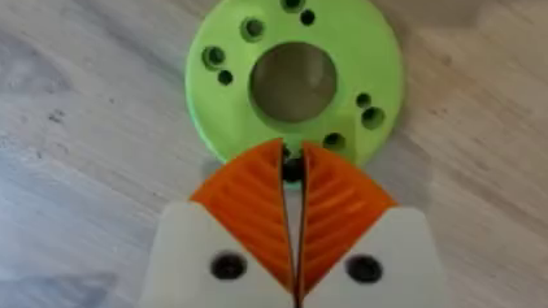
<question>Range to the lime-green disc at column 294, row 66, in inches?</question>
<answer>8.0 in.</answer>
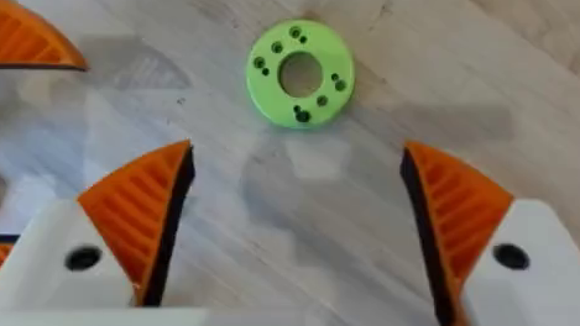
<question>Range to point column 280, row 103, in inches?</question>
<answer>14.6 in.</answer>
